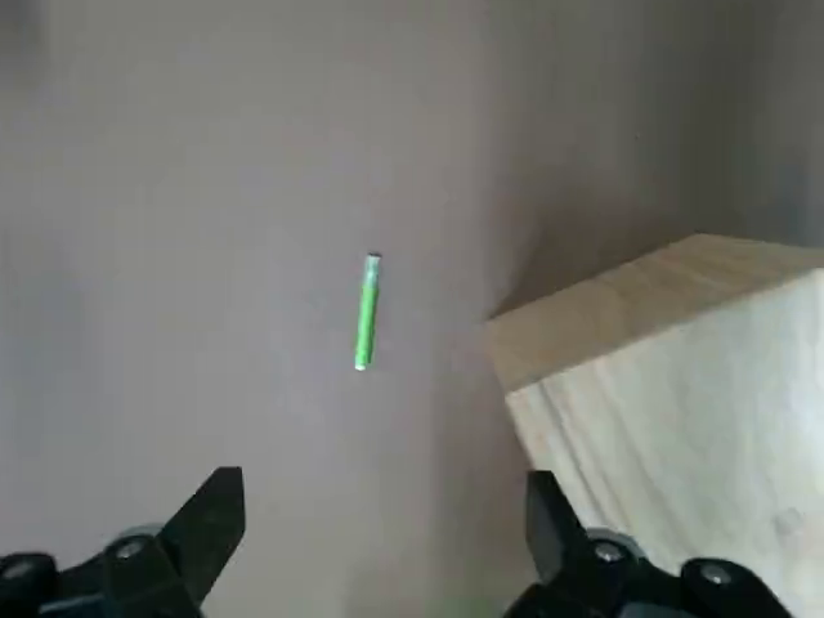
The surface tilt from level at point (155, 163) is 0°.
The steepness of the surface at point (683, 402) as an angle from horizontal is 2°.
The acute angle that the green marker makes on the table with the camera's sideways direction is 83°.
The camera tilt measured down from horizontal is 78°.
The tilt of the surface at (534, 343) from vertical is 0°.
